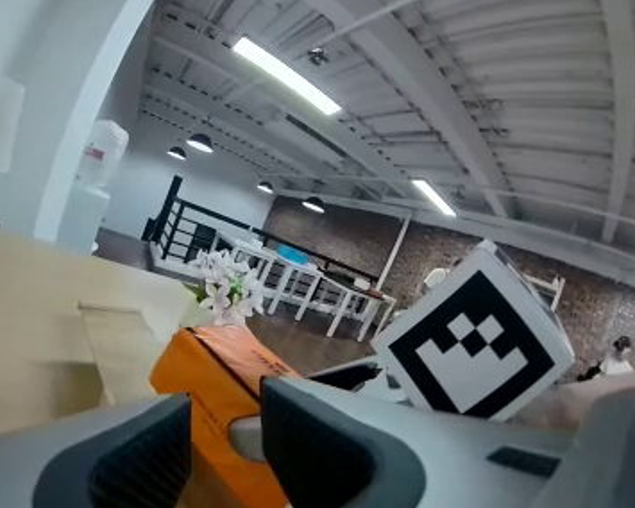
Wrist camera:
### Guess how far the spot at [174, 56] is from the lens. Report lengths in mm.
2839

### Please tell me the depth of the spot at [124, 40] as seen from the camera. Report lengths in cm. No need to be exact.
87

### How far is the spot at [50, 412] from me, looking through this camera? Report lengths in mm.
181

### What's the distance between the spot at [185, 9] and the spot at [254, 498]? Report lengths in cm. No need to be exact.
339

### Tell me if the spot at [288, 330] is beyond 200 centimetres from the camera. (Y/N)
Y

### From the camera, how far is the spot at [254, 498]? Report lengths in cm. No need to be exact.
14

